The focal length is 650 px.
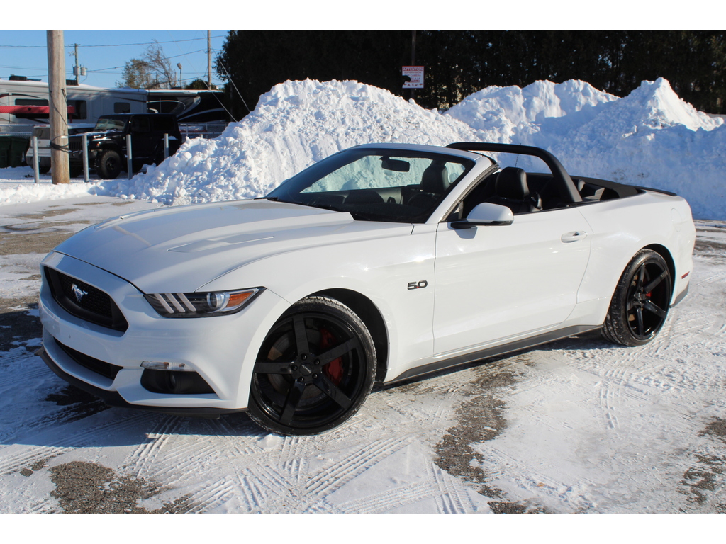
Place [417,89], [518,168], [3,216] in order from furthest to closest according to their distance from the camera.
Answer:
[417,89] > [3,216] > [518,168]

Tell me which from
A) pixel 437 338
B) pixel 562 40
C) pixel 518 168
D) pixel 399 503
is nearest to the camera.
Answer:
pixel 399 503

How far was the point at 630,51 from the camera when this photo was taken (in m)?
24.2

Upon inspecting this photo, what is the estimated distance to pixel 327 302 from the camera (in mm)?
3234

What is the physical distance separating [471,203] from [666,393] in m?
1.72

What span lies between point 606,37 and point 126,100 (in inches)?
756

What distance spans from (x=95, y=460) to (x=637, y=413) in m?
2.92

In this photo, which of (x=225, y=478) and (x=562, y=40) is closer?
(x=225, y=478)

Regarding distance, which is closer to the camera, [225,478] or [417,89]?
[225,478]

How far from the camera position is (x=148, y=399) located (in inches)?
118

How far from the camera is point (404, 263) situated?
3475 millimetres

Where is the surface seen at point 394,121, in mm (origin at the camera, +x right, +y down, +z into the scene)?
(728, -3476, 15078)

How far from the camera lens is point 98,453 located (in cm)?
313

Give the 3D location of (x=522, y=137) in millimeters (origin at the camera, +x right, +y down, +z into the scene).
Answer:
(4171, -3539, 17125)

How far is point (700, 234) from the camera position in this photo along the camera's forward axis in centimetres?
1020

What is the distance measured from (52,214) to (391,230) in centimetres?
962

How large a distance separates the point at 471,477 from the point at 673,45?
23.9m

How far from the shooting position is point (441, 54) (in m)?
28.0

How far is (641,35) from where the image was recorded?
23.1 m

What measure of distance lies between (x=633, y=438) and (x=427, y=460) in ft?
3.77

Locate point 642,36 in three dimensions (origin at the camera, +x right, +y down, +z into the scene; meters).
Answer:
(9.91, -8.35, 23.16)

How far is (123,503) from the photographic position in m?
2.71

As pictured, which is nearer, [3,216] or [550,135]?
[3,216]
